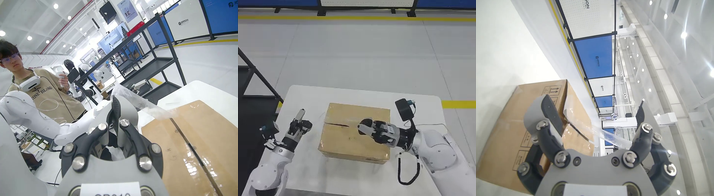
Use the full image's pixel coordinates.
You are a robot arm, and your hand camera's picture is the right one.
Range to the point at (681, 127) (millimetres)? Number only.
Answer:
5473
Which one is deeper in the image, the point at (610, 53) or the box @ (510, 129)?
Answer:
point at (610, 53)
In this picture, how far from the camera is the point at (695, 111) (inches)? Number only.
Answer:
204.0
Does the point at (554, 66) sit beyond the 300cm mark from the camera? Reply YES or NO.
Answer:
NO
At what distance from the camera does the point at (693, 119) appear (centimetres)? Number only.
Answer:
519.1
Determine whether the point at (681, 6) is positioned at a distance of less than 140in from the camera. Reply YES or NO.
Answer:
NO
